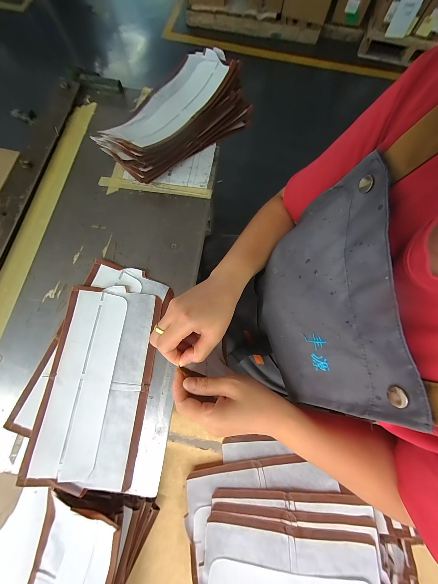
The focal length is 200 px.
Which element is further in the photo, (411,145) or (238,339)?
(238,339)

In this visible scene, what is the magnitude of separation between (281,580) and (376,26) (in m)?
2.390

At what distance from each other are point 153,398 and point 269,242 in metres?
0.256

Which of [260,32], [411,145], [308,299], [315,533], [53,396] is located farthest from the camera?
[260,32]

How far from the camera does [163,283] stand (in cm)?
29.3

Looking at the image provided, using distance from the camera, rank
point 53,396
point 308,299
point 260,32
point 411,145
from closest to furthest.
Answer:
1. point 411,145
2. point 308,299
3. point 53,396
4. point 260,32

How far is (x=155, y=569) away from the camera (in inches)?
12.30

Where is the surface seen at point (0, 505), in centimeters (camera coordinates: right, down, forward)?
(-35.0, 34.2, 32.5)

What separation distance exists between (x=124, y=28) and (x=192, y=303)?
2.714 m

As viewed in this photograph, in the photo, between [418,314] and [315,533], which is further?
[315,533]

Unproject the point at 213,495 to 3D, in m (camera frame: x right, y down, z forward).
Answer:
(-0.009, 0.319, 0.319)

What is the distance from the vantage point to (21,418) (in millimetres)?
243

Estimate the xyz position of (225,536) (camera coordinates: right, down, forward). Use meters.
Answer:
(0.010, 0.355, 0.295)

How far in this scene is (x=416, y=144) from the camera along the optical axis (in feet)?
0.504

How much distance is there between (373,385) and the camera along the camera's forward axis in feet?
0.546

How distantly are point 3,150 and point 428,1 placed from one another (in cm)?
230.7

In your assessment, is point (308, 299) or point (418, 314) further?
point (308, 299)

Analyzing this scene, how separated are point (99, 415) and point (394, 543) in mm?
424

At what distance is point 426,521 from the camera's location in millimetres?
178

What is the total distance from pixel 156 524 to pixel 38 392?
0.282 metres

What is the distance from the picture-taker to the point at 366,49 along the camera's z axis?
4.434 ft

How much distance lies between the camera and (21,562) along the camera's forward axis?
303 mm

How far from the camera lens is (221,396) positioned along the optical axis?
8.42 inches
